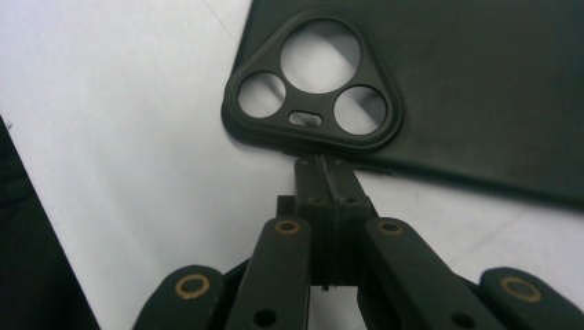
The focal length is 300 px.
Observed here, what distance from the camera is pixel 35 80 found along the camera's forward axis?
14.0 centimetres

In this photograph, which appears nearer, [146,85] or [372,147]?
[372,147]

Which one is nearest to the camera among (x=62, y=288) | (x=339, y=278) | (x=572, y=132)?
(x=339, y=278)

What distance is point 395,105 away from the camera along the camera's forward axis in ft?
0.362

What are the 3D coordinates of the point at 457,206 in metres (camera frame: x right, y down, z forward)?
(0.058, 0.015, 0.105)

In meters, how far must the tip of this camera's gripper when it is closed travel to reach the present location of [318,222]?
0.038

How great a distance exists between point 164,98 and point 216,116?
2.6 cm

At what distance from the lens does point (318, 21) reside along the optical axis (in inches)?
4.82

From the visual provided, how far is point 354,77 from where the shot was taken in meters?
0.114

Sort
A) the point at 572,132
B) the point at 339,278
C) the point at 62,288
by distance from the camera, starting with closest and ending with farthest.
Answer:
the point at 339,278
the point at 572,132
the point at 62,288

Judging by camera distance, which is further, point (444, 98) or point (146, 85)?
point (146, 85)

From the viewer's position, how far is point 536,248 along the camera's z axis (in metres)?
0.099

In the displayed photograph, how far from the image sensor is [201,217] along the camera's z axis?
0.118 metres

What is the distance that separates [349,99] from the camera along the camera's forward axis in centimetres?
11.7

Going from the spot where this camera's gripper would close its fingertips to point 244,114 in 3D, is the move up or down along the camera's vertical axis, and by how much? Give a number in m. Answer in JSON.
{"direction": "up", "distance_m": 0.026}

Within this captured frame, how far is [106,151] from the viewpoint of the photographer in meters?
0.129

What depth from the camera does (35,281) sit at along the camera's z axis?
0.125 metres

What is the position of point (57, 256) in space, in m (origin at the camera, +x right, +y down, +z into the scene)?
(-0.100, 0.039, 0.126)

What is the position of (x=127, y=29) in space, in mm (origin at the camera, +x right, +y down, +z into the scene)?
(-76, -63, 138)

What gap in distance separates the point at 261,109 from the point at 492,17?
95 millimetres

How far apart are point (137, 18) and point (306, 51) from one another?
0.269ft

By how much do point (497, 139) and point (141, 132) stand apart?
0.139 m

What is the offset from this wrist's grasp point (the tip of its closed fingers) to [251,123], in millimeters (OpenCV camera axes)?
(-24, -23, 3)

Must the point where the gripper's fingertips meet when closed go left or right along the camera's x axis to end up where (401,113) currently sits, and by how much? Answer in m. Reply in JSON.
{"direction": "right", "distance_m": 0.031}
